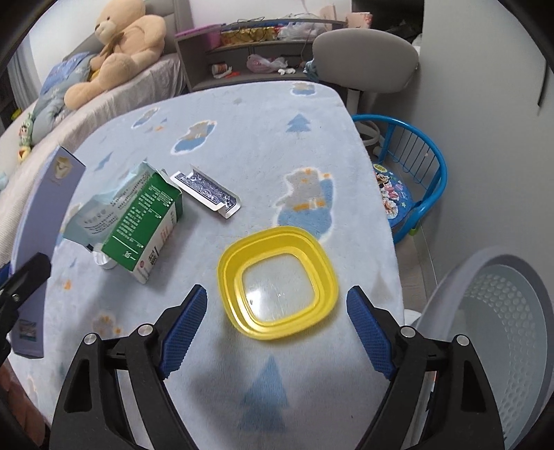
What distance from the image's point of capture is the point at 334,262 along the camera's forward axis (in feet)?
0.493

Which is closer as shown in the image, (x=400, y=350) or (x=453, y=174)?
(x=400, y=350)

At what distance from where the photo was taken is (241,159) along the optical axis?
223mm

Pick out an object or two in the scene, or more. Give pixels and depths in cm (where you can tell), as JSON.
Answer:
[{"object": "grey basket", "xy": [502, 332]}, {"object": "yellow lid", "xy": [277, 282], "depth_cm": 14.5}]

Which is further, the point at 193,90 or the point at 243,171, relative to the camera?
the point at 193,90

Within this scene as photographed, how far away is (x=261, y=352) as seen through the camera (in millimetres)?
119

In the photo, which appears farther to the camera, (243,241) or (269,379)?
(243,241)

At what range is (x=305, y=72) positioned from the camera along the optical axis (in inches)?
26.12

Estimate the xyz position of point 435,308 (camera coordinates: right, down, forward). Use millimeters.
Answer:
(102, 50, 103)

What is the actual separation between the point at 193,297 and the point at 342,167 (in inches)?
7.19

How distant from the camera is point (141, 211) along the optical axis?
5.25 inches

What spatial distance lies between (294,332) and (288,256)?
0.056 m

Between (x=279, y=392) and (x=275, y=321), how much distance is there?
0.159 ft

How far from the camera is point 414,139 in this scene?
22.20 inches

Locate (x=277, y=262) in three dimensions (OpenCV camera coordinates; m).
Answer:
(0.000, 0.022, 0.154)

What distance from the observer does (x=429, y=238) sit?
0.552m

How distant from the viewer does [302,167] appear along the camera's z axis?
8.24 inches

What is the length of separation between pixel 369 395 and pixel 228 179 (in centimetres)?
22.0
